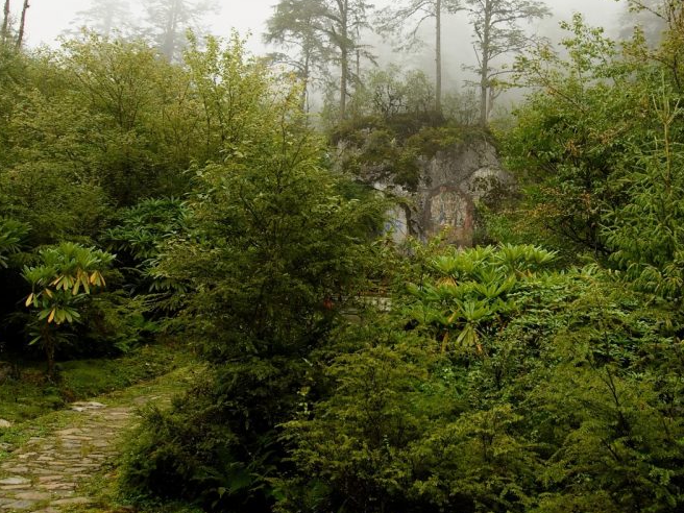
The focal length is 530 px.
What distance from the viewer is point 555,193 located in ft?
24.0

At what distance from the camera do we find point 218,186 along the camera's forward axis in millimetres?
4260

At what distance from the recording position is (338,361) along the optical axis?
370cm

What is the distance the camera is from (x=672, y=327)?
8.68ft

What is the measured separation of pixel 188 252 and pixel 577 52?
263 inches

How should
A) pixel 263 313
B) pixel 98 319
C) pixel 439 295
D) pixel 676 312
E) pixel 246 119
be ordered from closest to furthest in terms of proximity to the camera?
pixel 676 312, pixel 263 313, pixel 439 295, pixel 98 319, pixel 246 119

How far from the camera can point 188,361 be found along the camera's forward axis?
427cm

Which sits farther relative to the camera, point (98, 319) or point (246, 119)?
point (246, 119)

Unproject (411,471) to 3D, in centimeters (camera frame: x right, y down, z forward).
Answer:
(37, 115, 288)

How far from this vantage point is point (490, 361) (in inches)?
149

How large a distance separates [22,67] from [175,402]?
494 inches

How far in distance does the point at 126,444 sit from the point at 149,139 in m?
7.87

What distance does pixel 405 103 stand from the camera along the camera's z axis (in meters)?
19.4

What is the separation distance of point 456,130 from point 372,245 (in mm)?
13896

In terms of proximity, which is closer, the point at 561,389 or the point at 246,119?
the point at 561,389

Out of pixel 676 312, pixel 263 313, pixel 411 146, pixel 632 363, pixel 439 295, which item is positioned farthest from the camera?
pixel 411 146

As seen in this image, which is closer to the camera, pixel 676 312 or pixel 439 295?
pixel 676 312

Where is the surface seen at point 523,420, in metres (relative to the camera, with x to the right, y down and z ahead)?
(1.11, 0.99, 3.26)

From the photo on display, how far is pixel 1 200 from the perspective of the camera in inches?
303

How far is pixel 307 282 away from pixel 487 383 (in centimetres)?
149

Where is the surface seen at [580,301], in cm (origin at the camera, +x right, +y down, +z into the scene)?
(140, 26, 312)

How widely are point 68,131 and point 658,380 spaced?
998 cm

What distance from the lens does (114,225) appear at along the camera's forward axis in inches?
385
